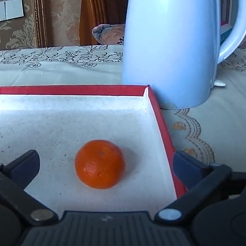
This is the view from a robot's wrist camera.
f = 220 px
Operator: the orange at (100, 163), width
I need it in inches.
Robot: Close to 1.6 inches.
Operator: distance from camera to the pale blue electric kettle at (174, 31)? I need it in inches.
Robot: It's 10.3 inches away.
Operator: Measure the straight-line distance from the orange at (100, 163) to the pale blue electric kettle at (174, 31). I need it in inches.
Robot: That's roughly 7.6 inches.
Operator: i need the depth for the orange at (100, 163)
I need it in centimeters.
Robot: Close to 16.4 centimeters.
